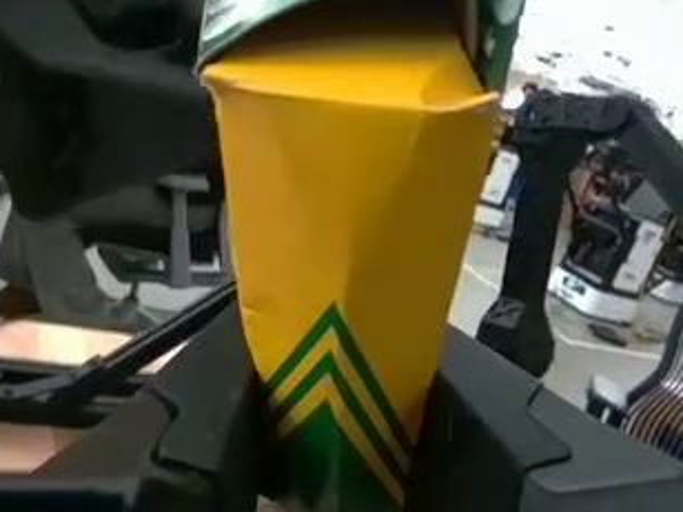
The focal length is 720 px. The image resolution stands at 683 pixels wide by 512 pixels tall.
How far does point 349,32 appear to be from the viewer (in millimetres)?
71

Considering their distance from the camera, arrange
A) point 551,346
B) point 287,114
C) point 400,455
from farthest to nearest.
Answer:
point 551,346
point 400,455
point 287,114

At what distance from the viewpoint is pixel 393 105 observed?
6.2cm

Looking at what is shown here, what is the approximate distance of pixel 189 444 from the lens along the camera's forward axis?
0.208 feet

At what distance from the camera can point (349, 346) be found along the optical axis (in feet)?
0.246

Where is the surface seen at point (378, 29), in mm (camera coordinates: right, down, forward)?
(4, -23, 72)

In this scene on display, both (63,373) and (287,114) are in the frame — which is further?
(63,373)

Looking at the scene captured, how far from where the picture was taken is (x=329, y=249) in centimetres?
7.0

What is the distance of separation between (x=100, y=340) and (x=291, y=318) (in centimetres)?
66.3

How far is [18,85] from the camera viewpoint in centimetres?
17.8

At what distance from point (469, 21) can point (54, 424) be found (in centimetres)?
62.1

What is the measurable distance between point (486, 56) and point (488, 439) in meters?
0.036

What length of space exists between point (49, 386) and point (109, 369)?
0.052m

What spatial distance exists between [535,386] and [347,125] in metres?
0.036

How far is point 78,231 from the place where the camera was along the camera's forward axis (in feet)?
0.673

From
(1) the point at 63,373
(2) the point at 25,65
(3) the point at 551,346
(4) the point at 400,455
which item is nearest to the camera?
(4) the point at 400,455

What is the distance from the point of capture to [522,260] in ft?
2.607

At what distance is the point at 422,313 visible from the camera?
76mm

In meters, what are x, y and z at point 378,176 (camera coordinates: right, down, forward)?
(0.003, -0.007, 0.065)

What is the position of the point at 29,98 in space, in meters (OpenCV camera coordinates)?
(-0.081, -0.041, 0.177)

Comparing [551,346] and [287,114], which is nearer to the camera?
[287,114]

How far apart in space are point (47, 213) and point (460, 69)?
0.157 m

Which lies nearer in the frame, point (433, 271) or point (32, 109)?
point (433, 271)
